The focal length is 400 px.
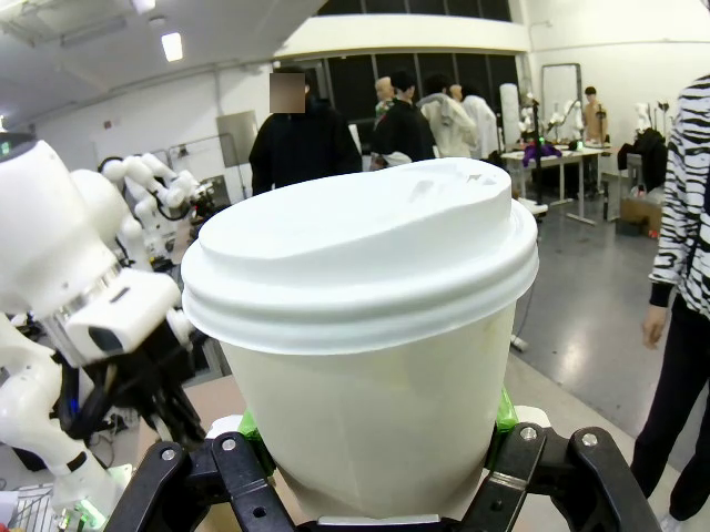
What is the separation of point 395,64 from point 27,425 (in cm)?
720.1

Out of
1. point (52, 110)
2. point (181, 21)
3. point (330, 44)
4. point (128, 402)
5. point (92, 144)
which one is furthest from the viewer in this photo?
point (330, 44)

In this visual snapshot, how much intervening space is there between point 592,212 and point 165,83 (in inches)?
253.71

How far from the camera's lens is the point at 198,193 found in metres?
2.112

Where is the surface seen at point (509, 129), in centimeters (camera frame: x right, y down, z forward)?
(268.3, -252.3, 637.4)

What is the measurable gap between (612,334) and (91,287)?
2.794m

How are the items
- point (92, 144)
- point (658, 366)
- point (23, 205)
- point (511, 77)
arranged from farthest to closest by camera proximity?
point (511, 77) → point (92, 144) → point (658, 366) → point (23, 205)

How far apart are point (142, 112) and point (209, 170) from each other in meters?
1.458

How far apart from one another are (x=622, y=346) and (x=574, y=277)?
105.9 centimetres

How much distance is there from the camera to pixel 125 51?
324.6 centimetres

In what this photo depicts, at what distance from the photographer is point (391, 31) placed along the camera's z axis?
601.8 cm

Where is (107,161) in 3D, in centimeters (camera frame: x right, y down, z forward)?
(-131.8, -60.1, 180.9)

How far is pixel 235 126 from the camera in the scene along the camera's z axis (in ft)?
19.346

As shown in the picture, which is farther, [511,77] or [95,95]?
[511,77]

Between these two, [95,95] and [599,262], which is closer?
[599,262]

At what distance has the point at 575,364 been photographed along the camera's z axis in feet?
6.886

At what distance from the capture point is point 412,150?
2965 mm

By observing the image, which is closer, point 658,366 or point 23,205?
point 23,205

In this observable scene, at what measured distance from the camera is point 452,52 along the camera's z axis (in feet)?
21.664

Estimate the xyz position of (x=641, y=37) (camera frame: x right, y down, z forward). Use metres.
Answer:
(4.354, -3.608, 4.227)

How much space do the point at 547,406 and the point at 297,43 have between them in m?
6.039

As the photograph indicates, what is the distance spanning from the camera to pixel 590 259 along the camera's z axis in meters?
3.345

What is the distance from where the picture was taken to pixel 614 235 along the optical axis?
12.461 feet
